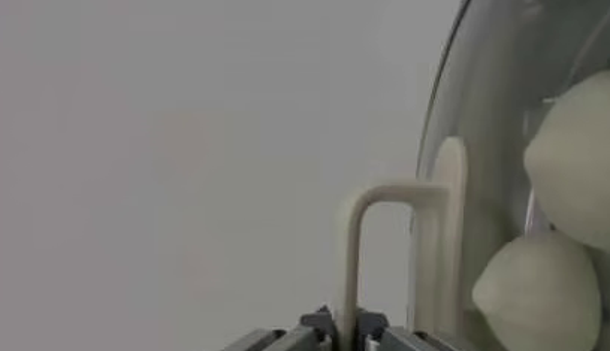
How far does the point at <401, 87> sit from the point at <18, 323>? Report lengths in millimeters.
Answer: 471
Find the depth of the point at <18, 323>. Report lengths in millimeters.
Answer: 518
Tell me how far it is between the point at <97, 253> and the point at <334, 200>. Report lengths in millimeters.
Answer: 255
how far the point at <118, 174> from the point at <147, 223>
Report lengths in millimeters.
Answer: 59
At what distance from the camera does the point at <118, 174> appear? Report lengths in millimeters.
Answer: 520
Is the point at <97, 253> more distant from the camera than 400 mm? (Y/N)
Answer: Y
Please report the distance between the lens and the point at <147, 223>. Report lengths in millimeters.
Answer: 524
